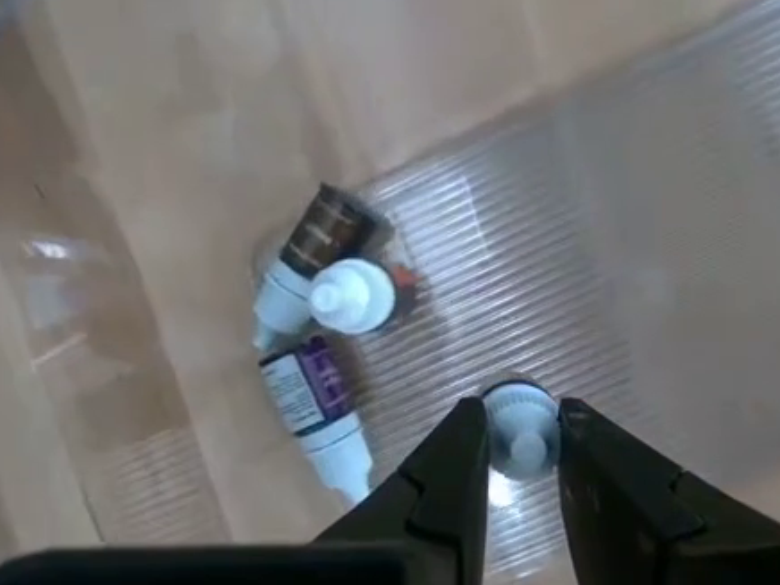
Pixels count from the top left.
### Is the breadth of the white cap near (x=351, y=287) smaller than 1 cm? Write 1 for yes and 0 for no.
0

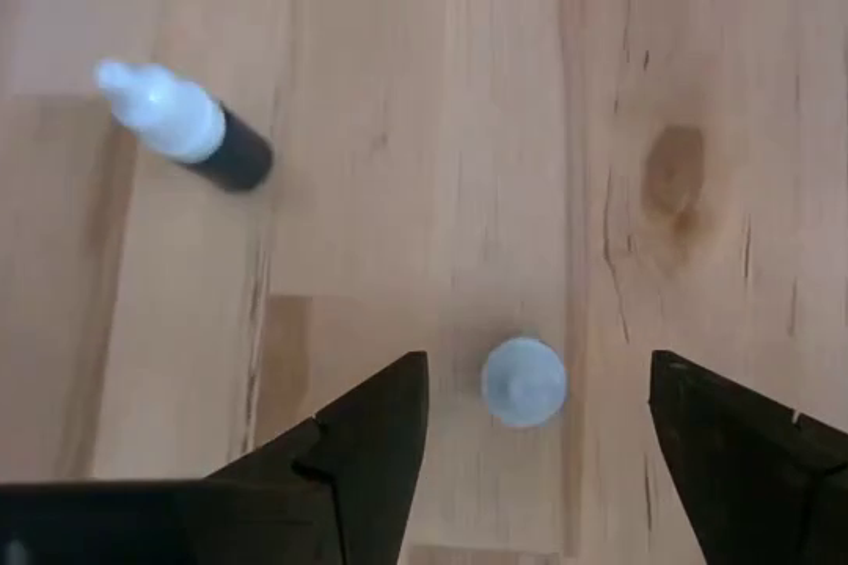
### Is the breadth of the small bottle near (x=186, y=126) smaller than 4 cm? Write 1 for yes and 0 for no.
1

